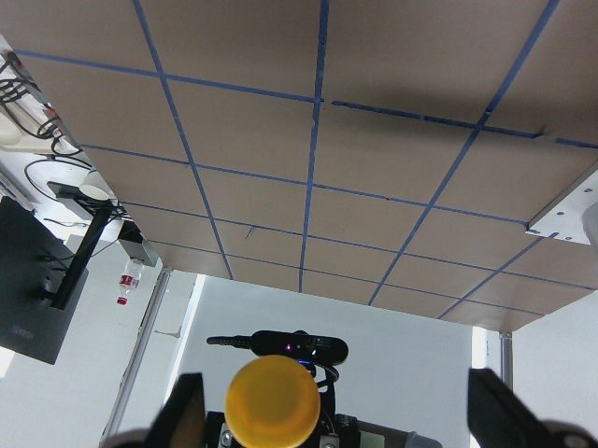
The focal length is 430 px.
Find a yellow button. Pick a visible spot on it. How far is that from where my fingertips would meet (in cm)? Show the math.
Where the fingertips would meet: at (332, 380), depth ≈ 16.0 cm
Yellow button: at (273, 397), depth ≈ 26.6 cm
Forward = object depth - fingertip depth = 26.6 - 16.0 = 10.6 cm
Right of the fingertips ≈ -2.9 cm
Down from the fingertips ≈ 4.8 cm
Distance = √(forward² + right² + down²) = √(10.6² + (-2.9)² + 4.8²) = 12.0 cm
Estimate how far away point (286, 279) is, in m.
1.41
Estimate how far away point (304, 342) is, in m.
0.39
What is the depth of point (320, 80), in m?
0.61
